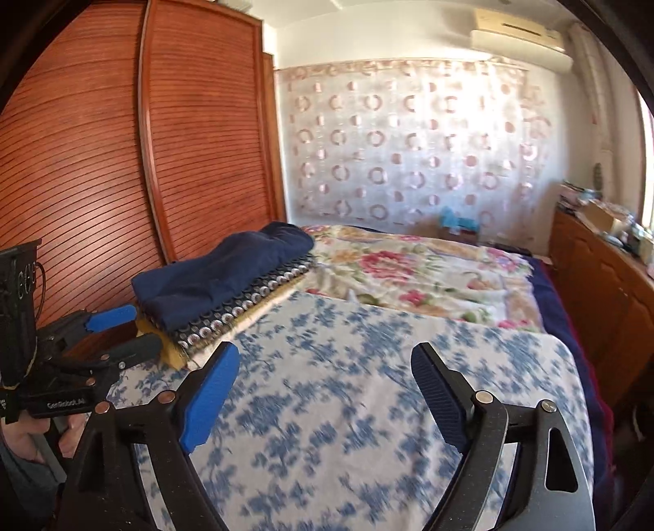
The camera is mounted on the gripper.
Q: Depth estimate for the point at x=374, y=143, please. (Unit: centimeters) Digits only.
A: 177.1
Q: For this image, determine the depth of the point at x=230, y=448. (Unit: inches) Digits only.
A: 7.1
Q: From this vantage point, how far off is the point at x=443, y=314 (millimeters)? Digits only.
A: 681
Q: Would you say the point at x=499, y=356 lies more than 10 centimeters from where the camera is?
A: yes
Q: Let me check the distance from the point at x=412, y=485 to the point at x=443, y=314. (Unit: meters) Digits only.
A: 0.604
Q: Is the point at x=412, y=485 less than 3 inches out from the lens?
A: no
